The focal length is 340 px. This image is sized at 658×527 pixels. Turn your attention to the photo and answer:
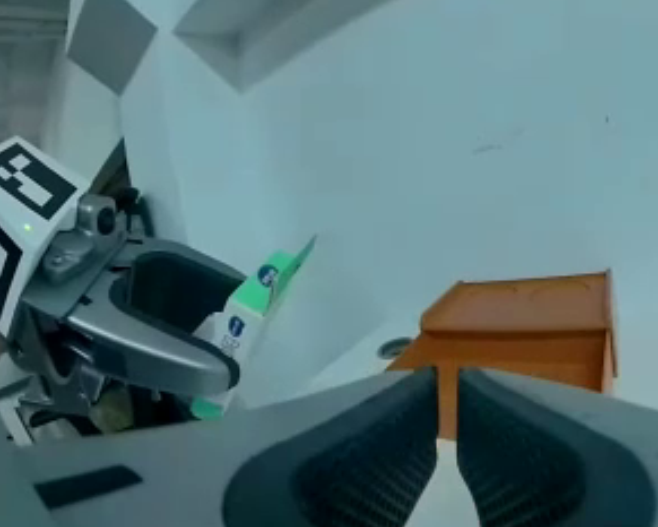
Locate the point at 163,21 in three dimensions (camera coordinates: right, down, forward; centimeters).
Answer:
(-43.6, -54.3, 70.8)

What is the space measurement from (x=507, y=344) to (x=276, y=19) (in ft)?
2.669

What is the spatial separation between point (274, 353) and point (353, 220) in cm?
42.5

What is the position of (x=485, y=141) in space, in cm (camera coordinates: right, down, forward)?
(23.0, -18.3, 45.5)

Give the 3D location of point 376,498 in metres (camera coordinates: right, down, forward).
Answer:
(0.008, 0.059, 0.081)

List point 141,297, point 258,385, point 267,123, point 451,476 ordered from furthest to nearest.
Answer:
point 258,385, point 267,123, point 451,476, point 141,297

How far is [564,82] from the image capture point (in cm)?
34.4

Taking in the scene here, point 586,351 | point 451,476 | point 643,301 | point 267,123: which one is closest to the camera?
point 451,476

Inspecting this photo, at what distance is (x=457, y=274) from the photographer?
0.565 meters

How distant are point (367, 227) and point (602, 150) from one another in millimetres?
446

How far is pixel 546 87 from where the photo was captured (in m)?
0.364

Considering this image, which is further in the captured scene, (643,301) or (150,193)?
(150,193)

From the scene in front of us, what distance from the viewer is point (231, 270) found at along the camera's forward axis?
0.289 m

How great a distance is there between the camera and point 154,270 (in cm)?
26.4

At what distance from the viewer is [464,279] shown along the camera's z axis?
0.558 m

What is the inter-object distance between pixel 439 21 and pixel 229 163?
1.938ft

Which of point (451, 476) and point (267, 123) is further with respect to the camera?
point (267, 123)

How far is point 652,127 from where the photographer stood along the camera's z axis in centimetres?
28.1

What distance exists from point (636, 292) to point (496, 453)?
478mm

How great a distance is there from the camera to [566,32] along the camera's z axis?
0.316 metres

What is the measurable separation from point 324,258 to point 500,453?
2.359 ft

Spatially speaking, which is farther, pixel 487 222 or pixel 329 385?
pixel 329 385

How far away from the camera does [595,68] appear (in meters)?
0.307
